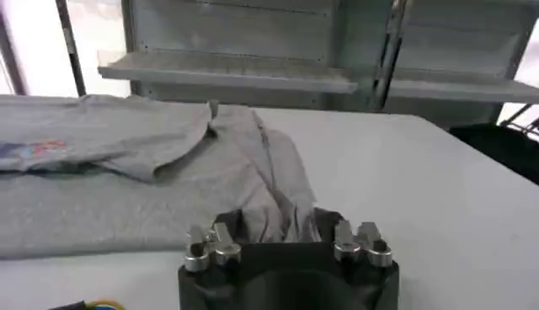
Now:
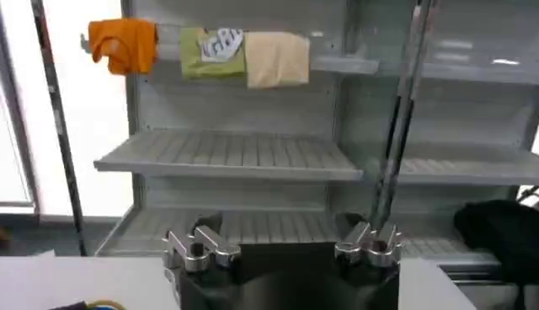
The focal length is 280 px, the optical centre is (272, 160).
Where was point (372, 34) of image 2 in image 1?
out of view
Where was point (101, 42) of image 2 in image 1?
out of view
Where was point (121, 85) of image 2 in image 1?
[113, 4]
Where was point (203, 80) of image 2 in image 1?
out of view
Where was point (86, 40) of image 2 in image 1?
out of view
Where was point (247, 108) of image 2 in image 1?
[244, 28]
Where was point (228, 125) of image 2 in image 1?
[225, 47]
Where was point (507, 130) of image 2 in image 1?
[493, 60]
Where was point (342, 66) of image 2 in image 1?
out of view
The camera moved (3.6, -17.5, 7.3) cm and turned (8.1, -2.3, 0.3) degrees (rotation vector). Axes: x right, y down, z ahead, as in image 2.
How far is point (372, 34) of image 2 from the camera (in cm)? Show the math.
In image 1: out of view, so can't triangulate
Depth ≈ 95.9 cm
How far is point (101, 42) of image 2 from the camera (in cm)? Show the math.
In image 1: out of view, so can't triangulate
Depth ≈ 78.4 cm
